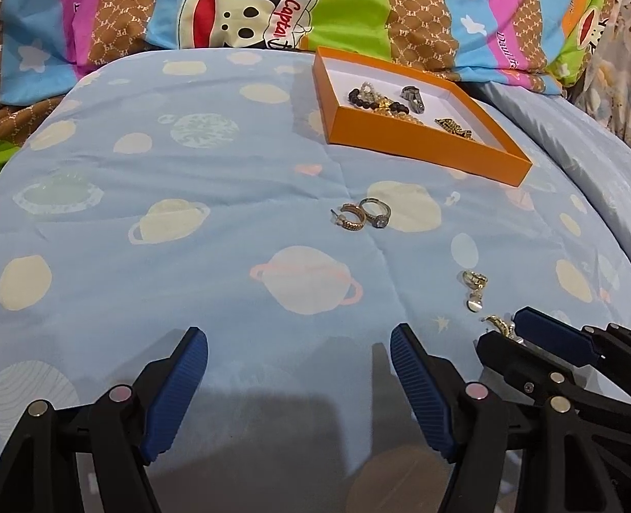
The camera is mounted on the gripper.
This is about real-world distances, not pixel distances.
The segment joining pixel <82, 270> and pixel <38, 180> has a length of 0.099 metres.
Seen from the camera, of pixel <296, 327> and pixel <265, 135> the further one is pixel <265, 135>.
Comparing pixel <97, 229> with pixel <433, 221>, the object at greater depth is pixel <433, 221>.
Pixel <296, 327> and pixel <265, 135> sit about 0.152 metres from each other.
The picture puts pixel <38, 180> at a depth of 0.148 metres.
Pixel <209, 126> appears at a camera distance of 0.217 metres.
